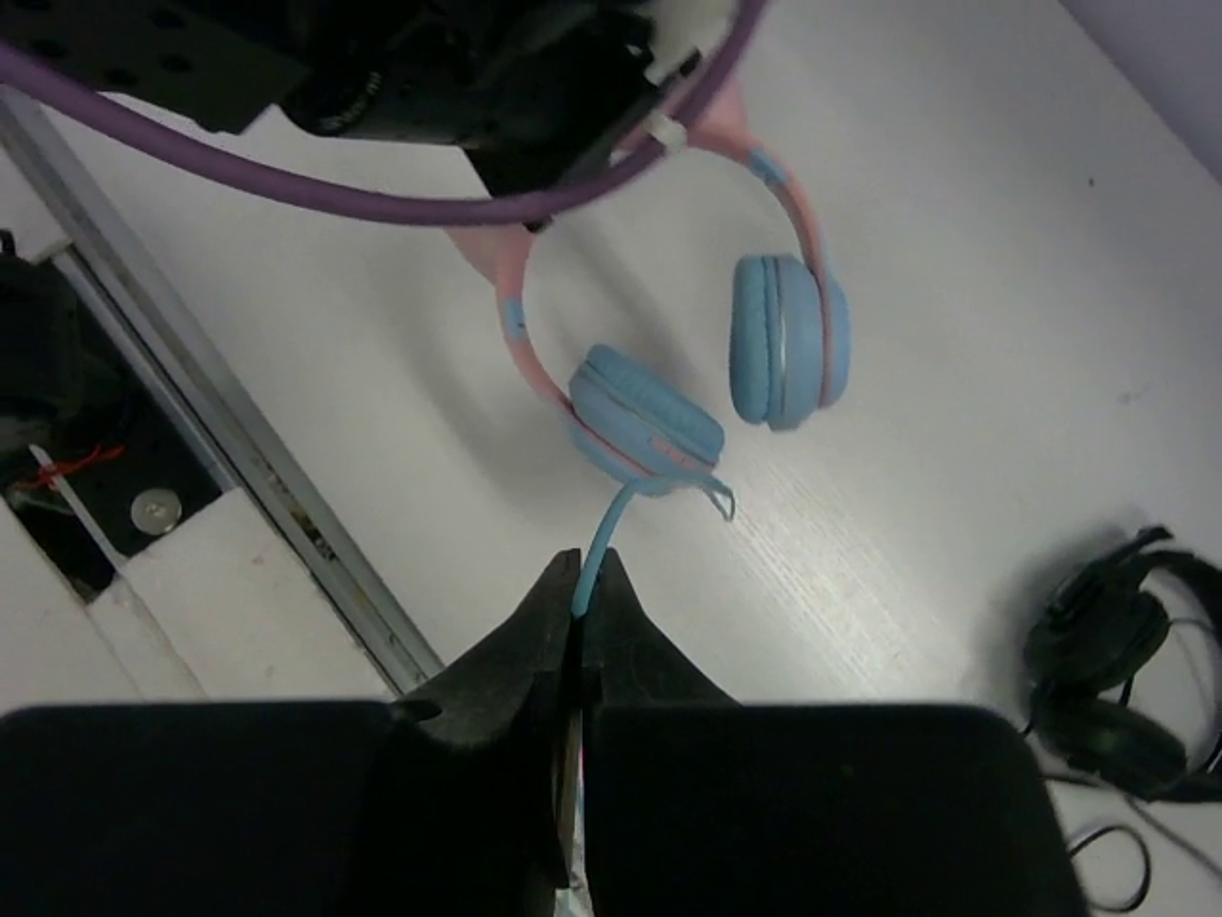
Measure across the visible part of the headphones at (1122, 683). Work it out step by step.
Real size ≈ 15.2 cm
Endpoints: (1122, 547), (1122, 791)
Apparent size = 791 - 547 = 244 px
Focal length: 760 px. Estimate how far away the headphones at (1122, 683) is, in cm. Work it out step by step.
Distance = focal length * real size / apparent size = 760 * 15.2 / 244 = 47.3 cm
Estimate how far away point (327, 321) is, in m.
0.509
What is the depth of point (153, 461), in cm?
48.0
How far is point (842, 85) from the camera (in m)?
0.577
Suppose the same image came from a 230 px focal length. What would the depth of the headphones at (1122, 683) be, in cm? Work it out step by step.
Distance = focal length * real size / apparent size = 230 * 15.2 / 244 = 14.3 cm
